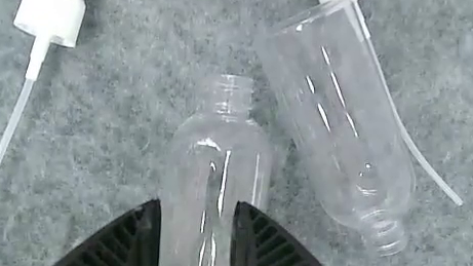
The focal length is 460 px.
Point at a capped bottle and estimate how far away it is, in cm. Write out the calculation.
Position in the image: (334, 112)
Endpoints: (301, 14), (396, 250)
Span in pixels = √((396 − 301)² + (250 − 14)²) = 254 px
True span ≈ 12.5 cm
Depth = focal length × true span / span in pixels = 460 × 12.5 / 254 = 22.6 cm
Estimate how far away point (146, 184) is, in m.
0.202
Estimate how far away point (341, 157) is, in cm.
21.9
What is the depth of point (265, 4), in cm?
20.7
